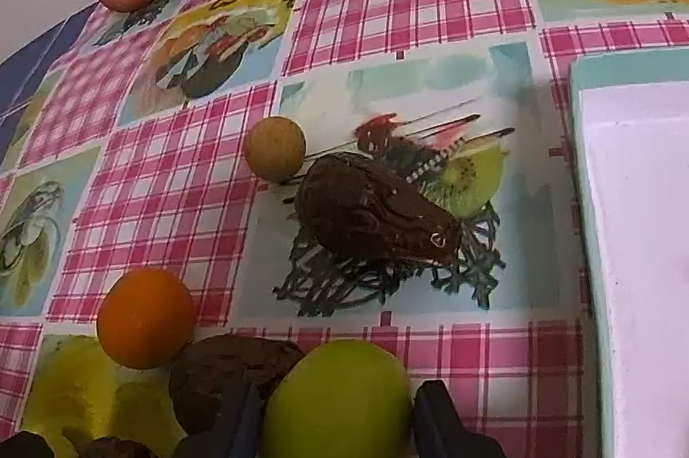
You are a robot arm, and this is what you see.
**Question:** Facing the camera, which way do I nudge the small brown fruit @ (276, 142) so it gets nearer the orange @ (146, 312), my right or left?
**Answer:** right

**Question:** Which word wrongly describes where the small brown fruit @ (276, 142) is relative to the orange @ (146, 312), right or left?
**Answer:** left

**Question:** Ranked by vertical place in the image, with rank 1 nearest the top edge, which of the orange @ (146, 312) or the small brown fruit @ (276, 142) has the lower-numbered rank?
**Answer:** the small brown fruit

